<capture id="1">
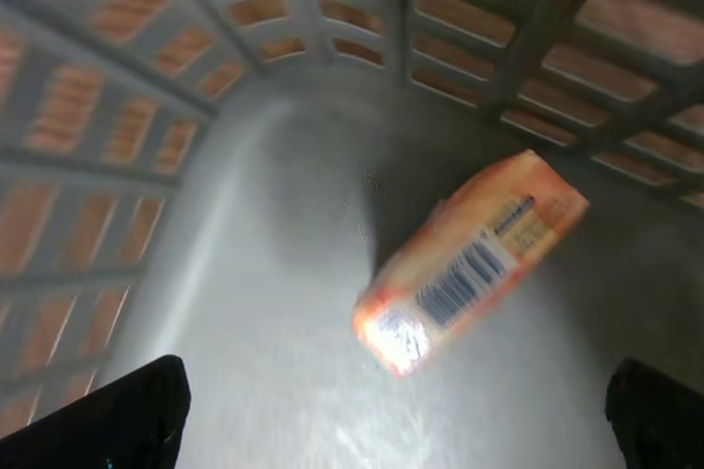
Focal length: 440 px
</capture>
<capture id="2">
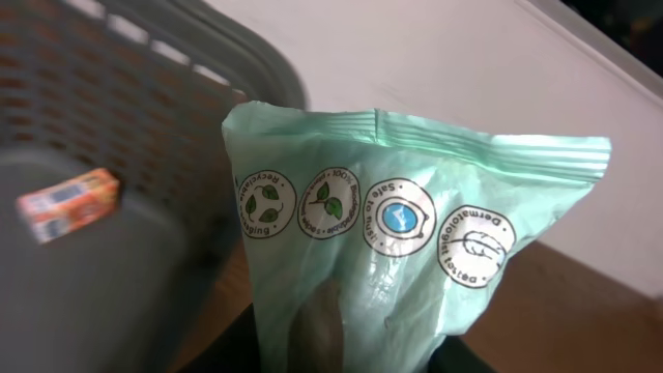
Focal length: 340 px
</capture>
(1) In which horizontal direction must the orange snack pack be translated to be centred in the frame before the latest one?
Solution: left
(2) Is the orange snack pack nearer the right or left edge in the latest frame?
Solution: left
